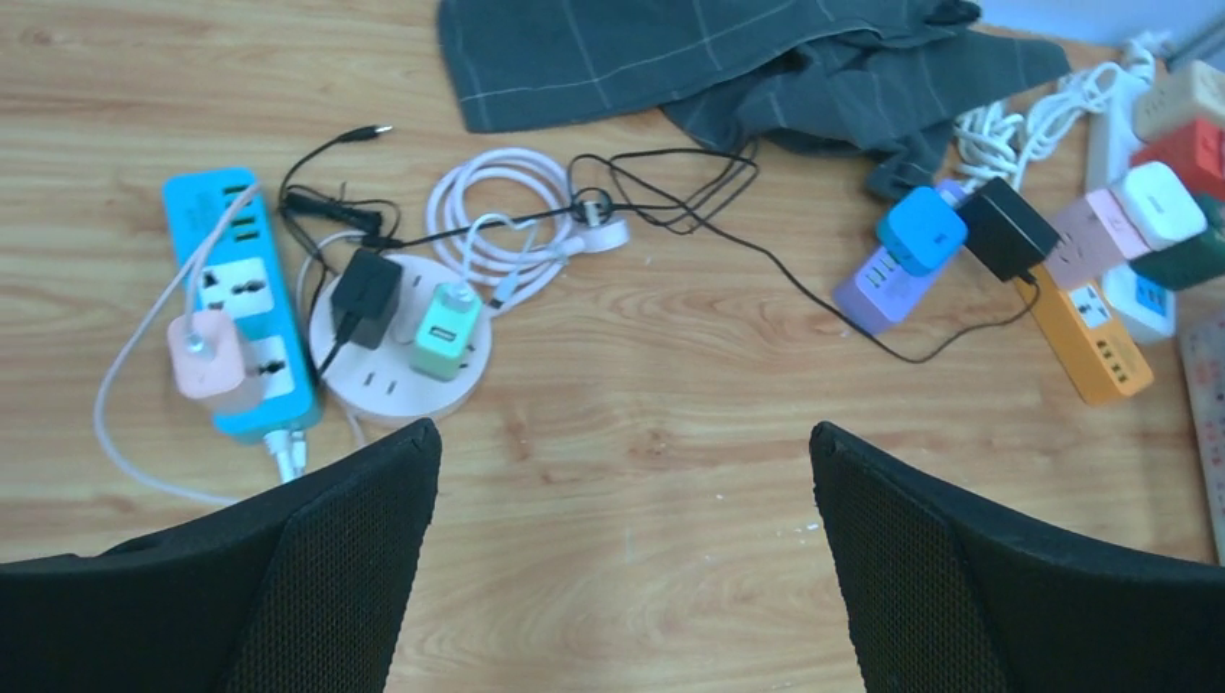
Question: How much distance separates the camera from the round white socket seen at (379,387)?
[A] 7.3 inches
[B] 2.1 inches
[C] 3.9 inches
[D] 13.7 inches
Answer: D

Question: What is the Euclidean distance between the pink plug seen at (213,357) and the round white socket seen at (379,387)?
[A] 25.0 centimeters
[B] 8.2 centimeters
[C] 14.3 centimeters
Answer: B

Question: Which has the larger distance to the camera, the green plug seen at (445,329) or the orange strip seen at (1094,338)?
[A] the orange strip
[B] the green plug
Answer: A

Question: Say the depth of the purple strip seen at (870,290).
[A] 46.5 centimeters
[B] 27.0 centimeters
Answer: A

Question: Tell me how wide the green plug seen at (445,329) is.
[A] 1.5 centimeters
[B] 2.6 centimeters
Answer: B

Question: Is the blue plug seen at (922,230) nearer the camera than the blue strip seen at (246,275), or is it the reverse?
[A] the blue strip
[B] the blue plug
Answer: A

